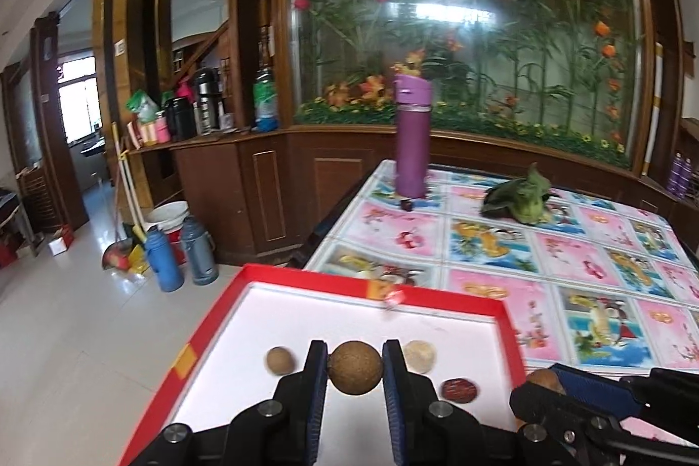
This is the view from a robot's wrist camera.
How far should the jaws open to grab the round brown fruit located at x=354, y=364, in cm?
2.0 cm
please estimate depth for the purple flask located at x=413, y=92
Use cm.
44.1 cm
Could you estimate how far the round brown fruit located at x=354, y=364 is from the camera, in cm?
10.8 cm
